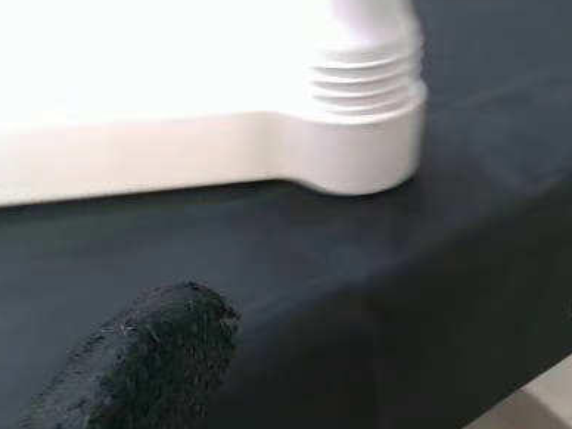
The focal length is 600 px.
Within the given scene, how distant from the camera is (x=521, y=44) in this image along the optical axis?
381 mm

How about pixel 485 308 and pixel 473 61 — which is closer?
pixel 485 308

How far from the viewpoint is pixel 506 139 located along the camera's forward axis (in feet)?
0.918

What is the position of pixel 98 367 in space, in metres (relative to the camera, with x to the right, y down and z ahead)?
(-0.021, 0.017, 0.069)

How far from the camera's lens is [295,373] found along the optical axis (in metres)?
0.198

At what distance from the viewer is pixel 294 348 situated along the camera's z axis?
19.7 centimetres

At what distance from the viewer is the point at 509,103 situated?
31.1 centimetres

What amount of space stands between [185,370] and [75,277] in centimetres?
15.0

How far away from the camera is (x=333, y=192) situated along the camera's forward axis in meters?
0.245

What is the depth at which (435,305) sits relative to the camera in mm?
220

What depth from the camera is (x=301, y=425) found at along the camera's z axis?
0.205 m

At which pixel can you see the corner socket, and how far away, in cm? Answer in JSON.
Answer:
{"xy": [357, 133], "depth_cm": 22.9}

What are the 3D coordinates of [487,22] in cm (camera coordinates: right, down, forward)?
(14.2, -13.5, 42.0)

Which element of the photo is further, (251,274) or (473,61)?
(473,61)

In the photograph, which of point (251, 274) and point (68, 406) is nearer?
point (68, 406)

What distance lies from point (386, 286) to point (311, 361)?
0.037m

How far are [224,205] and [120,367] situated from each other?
176 mm

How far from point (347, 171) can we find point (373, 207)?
18 mm
